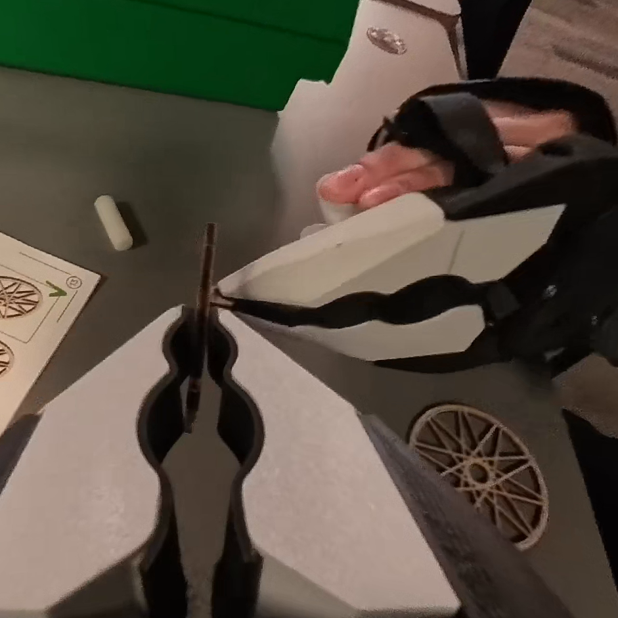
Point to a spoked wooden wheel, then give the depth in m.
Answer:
(480,472), 0.245 m

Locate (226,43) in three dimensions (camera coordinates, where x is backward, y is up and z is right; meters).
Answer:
(-0.306, 0.142, -0.050)

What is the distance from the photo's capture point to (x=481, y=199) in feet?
0.534

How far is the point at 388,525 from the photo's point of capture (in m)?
0.076

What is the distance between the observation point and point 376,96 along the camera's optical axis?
418mm

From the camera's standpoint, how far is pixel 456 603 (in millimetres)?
67

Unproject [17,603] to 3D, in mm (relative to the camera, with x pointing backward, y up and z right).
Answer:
(-55, -36, -35)

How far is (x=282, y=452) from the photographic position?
8.6 cm

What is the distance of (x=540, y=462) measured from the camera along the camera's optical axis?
26.3cm

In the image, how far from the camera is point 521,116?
0.232m

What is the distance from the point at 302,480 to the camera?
0.267 ft
